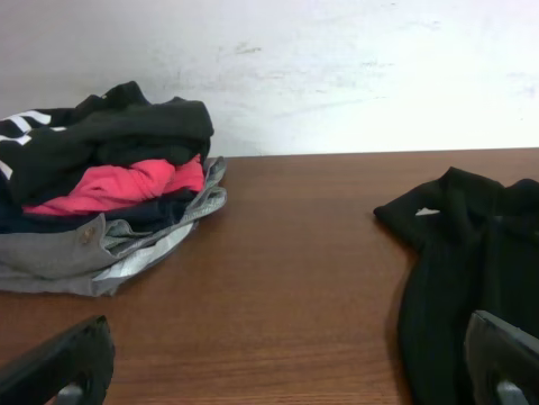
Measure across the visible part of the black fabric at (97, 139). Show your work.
Actual size ≈ 21.6 cm
Edge pixels: (0, 166), (206, 109)
Size in pixels = √((206 − 0)² + (166 − 109)²) = 214 px
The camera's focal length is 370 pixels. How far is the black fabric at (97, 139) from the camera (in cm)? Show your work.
Distance from the camera = focal length × actual size / size in pixels = 370 × 21.6 / 214 = 37.3 cm
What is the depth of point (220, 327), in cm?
30.9
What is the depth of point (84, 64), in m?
0.545
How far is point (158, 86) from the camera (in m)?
0.563
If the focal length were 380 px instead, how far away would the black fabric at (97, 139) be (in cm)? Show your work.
Distance from the camera = focal length × actual size / size in pixels = 380 × 21.6 / 214 = 38.4 cm
